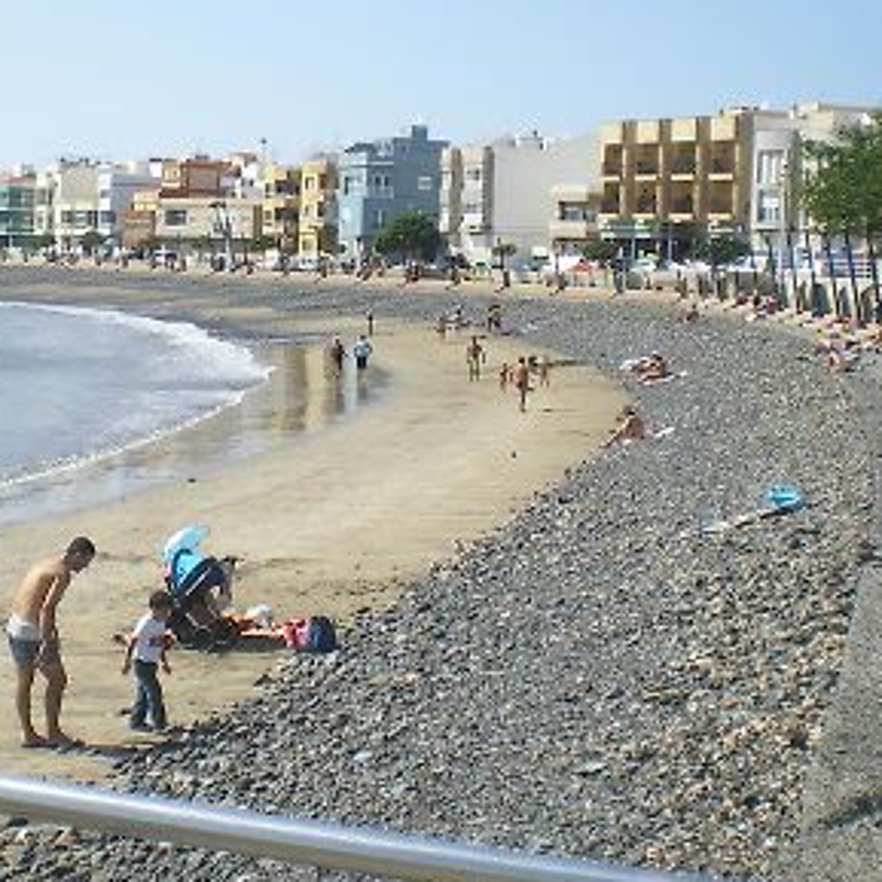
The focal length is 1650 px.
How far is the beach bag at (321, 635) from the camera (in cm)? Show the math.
Opposite edges: (321, 615), (321, 655)
Real span ≈ 30.8 cm
Span in the image = 655 - 615 = 40 px
Depth = focal length × real span / span in the image = 1650 × 30.8 / 40 = 1270.5 cm
